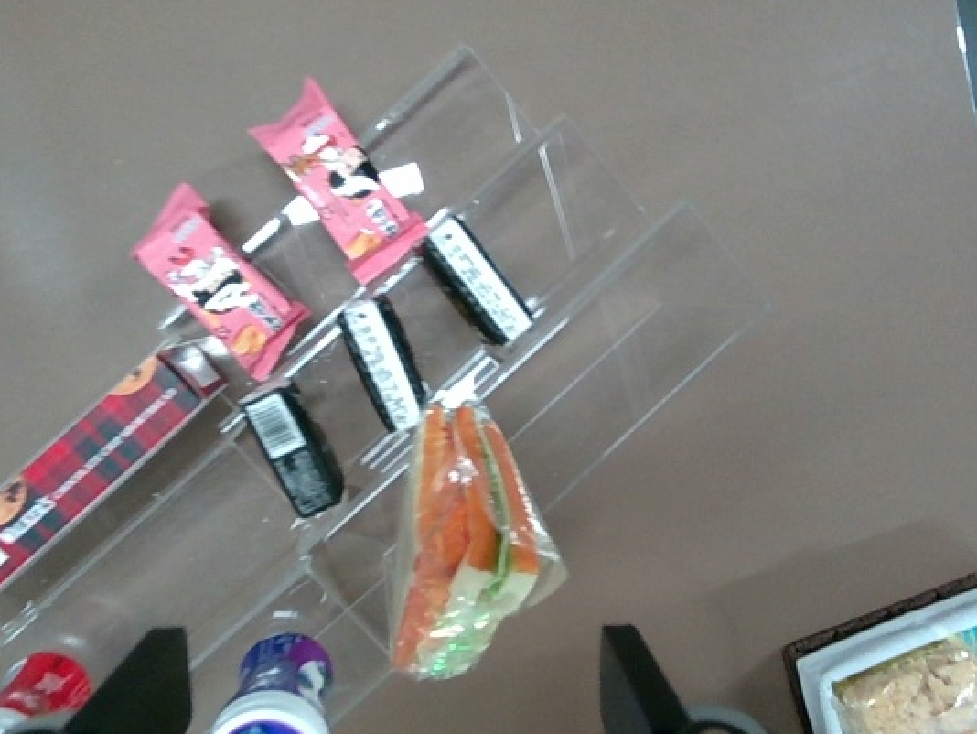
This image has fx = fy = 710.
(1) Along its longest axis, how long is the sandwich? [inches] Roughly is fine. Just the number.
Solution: 5
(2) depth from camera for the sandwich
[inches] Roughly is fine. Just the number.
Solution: 12
